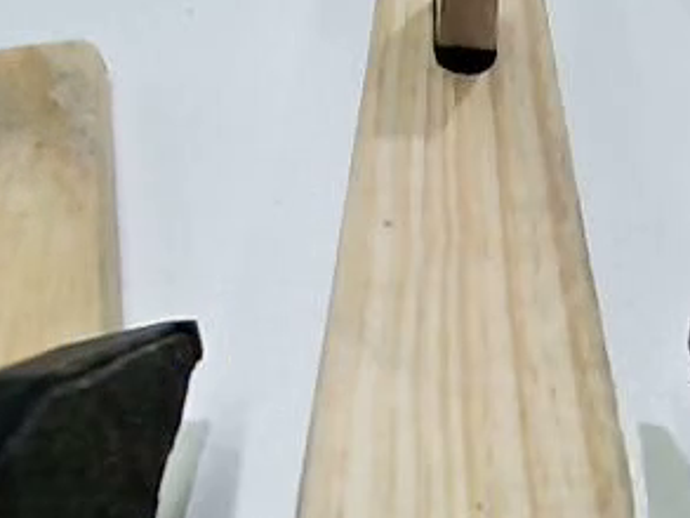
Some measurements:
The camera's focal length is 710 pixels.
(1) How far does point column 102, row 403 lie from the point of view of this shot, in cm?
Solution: around 7.9cm
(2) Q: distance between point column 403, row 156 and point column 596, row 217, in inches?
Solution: around 1.5in
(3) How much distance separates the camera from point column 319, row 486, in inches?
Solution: around 3.6in
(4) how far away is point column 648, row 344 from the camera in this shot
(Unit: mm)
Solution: around 113mm
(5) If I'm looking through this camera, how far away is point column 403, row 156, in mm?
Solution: around 138mm
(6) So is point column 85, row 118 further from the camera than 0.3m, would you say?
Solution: no
